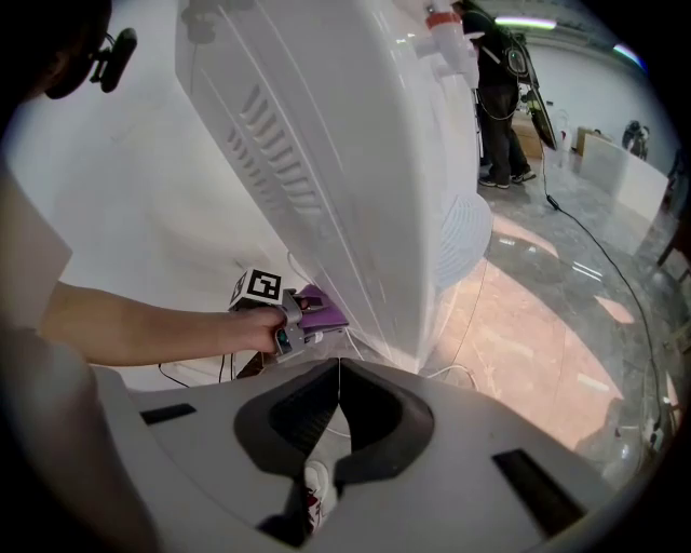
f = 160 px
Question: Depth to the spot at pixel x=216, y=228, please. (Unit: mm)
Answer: 383 mm.

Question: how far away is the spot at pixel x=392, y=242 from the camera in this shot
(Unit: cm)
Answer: 11.7 cm.

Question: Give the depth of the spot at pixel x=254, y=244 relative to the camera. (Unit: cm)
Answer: 47.9 cm.

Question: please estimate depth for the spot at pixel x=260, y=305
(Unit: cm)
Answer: 23.5 cm.

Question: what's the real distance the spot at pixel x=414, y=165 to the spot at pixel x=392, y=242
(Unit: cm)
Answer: 5.7 cm.

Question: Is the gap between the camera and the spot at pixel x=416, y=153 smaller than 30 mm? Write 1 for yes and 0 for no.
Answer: 0

